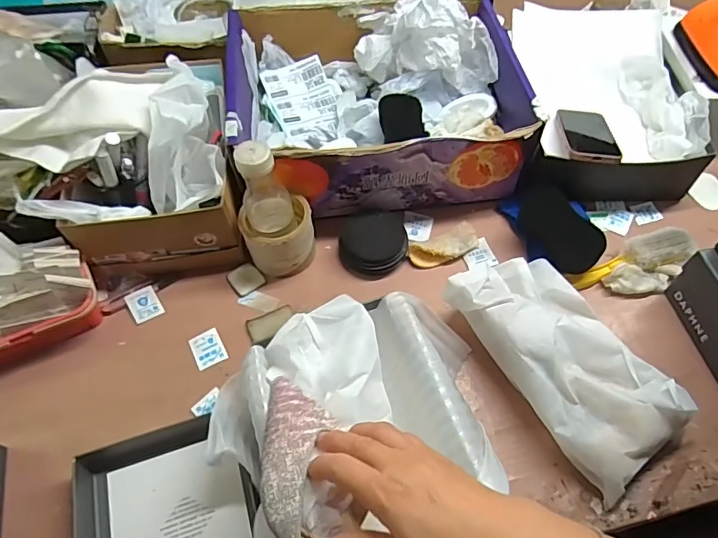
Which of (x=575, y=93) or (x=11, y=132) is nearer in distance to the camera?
(x=11, y=132)

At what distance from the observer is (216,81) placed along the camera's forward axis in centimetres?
76.5

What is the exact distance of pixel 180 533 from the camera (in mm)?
505

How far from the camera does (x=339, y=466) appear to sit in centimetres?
32.8

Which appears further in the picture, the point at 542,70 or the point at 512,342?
the point at 542,70

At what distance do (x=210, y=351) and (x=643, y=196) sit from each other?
668 millimetres

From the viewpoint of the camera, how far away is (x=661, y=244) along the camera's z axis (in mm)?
624

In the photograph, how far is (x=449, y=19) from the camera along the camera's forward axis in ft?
2.20

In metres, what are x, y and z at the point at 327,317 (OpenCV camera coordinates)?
(-0.030, 0.051, 0.504)

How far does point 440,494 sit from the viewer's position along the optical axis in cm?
30.4

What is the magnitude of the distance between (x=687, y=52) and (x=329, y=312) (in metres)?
0.70

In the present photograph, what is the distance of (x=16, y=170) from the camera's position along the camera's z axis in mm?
605

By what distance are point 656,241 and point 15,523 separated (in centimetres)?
81.4

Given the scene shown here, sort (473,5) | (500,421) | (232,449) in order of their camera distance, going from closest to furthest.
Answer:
(232,449), (500,421), (473,5)

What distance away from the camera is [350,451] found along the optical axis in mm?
345

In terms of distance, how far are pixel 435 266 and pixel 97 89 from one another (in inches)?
18.36

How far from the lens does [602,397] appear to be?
1.626 ft

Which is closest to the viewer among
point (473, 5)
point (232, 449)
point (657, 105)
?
point (232, 449)

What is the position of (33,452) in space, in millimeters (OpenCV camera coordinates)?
(-357, 205, 575)

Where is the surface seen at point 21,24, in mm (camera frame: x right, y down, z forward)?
(-537, -391, 867)

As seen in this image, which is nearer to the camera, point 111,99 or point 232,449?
point 232,449

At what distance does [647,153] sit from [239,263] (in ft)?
2.02

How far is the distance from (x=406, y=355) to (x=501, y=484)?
15.7cm
